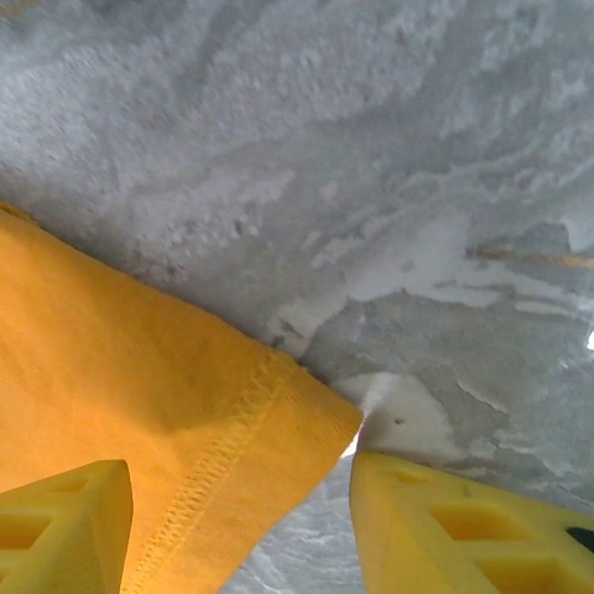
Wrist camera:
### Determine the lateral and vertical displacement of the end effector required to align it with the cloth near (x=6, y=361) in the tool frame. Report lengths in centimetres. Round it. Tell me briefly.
6cm to the left and 1cm up should do it.

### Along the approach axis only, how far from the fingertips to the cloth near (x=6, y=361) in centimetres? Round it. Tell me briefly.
The cloth near (x=6, y=361) is 3cm ahead.

